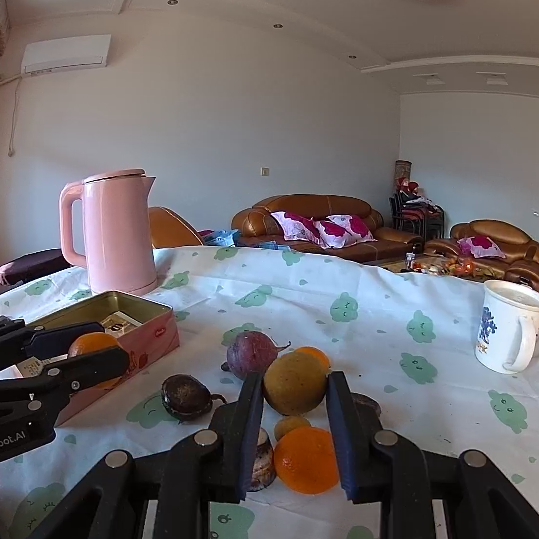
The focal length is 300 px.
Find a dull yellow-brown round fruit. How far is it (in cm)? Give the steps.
Position in the image: (295, 380)
Opposite edges: (295, 351), (295, 415)
Size in the image = 415 − 351 = 64 px
True size ≈ 2.5 cm
Distance from the camera = focal length × true size / size in the image = 300 × 2.5 / 64 = 11.7 cm
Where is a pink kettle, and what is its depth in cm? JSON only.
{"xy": [117, 230], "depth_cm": 44.3}
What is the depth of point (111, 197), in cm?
41.7
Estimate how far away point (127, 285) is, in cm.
47.4
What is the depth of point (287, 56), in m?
2.547
